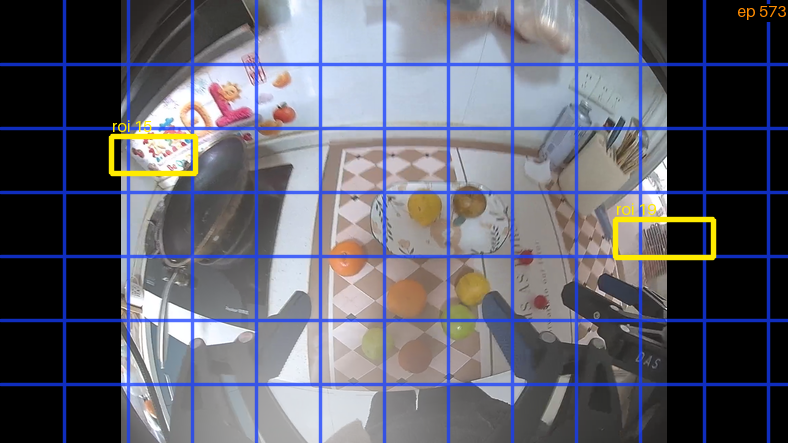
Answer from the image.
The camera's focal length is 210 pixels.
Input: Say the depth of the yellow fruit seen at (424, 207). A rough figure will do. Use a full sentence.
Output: From the lens, the yellow fruit seen at (424, 207) is about 36 cm away.
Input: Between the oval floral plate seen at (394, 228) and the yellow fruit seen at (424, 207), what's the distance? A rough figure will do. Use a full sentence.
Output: The direct distance between the oval floral plate seen at (394, 228) and the yellow fruit seen at (424, 207) works out to 8 cm.
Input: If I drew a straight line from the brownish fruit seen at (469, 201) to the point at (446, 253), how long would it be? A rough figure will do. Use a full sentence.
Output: The brownish fruit seen at (469, 201) and the point at (446, 253) are 10 cm apart.
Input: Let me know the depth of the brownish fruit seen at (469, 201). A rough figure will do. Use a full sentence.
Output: The depth of the brownish fruit seen at (469, 201) is 36 cm.
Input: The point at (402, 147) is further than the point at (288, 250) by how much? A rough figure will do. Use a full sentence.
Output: Along the optical axis, the point at (402, 147) is offset behind the point at (288, 250) by 11 cm.
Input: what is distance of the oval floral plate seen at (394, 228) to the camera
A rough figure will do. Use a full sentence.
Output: The camera depth at the oval floral plate seen at (394, 228) is 40 cm.
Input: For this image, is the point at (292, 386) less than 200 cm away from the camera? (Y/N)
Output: Y
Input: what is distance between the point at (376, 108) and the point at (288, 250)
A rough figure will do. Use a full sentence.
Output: The straight-line distance between the point at (376, 108) and the point at (288, 250) is 37 cm.
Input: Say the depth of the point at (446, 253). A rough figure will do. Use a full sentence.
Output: Looking through the camera, the point at (446, 253) is about 37 cm away.
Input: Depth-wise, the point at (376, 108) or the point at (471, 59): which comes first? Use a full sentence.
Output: The point at (376, 108) and the point at (471, 59) differ in depth, and the closer of them is the point at (471, 59).
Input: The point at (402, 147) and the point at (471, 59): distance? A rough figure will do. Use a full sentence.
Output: The 3D distance between the point at (402, 147) and the point at (471, 59) comes to 28 cm.
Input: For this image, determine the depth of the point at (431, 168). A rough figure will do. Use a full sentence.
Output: Relative to the camera, the point at (431, 168) sits at a depth of 47 cm.
